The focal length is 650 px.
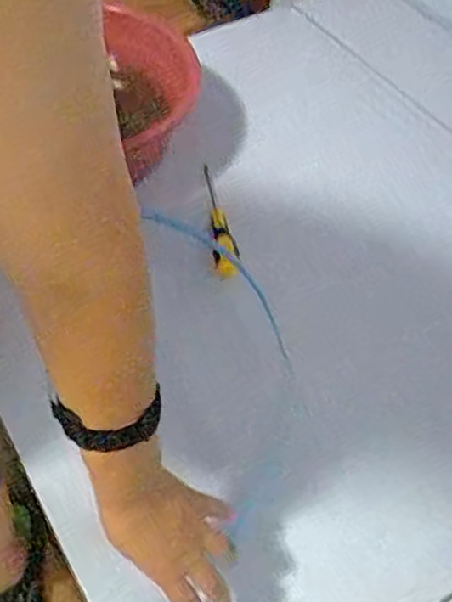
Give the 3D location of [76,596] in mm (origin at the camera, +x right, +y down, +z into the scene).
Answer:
(-202, 388, 877)

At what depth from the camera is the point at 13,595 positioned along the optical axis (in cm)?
88.4

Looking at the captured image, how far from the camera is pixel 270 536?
0.684 m

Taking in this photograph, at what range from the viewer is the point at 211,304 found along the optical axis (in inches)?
32.41

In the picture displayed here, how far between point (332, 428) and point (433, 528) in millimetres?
140

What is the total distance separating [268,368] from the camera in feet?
2.546

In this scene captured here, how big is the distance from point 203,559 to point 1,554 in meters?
0.484

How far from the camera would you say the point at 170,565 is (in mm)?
516

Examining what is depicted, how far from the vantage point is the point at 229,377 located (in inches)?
31.42

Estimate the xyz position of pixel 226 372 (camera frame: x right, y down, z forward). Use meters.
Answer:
(-0.002, 0.084, 0.802)

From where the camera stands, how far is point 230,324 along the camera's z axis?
807 millimetres

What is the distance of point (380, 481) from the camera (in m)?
0.713

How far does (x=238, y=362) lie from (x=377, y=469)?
0.194 meters

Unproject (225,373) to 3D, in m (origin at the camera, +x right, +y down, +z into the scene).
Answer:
(-0.003, 0.085, 0.801)

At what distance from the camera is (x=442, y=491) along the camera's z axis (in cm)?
68.3
